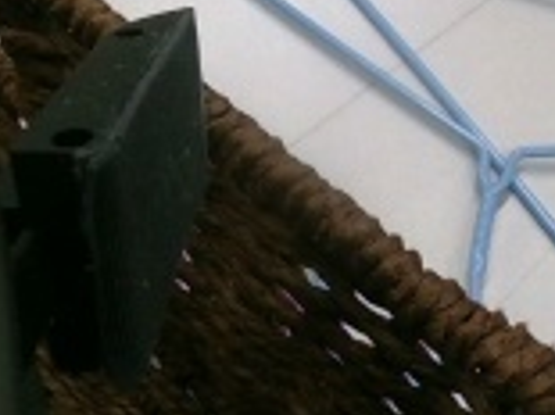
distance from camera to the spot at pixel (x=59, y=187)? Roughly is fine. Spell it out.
three inches
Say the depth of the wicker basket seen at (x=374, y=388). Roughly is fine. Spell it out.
six inches
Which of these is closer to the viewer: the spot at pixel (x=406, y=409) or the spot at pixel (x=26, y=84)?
the spot at pixel (x=406, y=409)
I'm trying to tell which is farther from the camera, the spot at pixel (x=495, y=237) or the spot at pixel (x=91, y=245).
the spot at pixel (x=495, y=237)
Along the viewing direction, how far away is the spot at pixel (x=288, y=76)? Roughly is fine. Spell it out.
twelve inches
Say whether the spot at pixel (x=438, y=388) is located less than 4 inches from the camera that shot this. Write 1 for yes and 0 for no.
0
